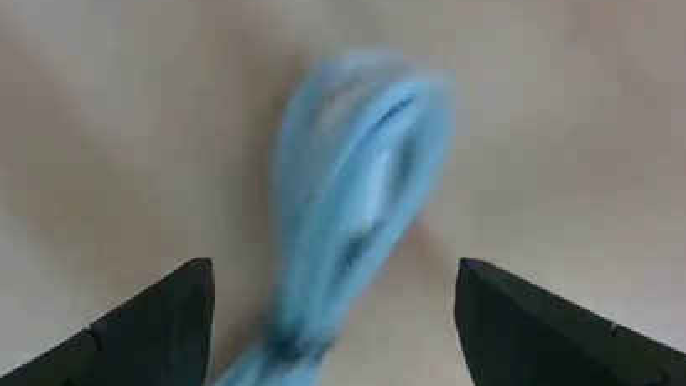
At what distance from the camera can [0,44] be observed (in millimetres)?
108

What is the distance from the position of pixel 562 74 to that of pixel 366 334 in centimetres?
6.8

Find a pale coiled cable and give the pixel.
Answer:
(344, 197)

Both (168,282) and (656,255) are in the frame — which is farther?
(656,255)

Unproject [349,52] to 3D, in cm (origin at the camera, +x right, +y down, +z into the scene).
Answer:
(0.1, -2.8, 11.0)

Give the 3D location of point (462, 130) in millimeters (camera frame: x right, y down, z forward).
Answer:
(24, -13, 113)

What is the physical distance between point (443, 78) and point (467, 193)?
24 mm

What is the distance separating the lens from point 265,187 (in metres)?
0.116

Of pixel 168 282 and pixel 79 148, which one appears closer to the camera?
pixel 168 282

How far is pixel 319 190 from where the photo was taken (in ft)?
0.353

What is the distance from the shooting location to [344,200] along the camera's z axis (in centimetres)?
10.7

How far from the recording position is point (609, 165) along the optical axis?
0.378 feet

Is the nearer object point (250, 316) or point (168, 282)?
point (168, 282)

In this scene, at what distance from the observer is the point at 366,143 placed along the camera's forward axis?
105 mm

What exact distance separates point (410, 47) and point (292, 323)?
0.062 meters

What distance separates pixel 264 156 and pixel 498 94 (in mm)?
49

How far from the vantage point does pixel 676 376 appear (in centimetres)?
6.7

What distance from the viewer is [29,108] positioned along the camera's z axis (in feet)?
0.366
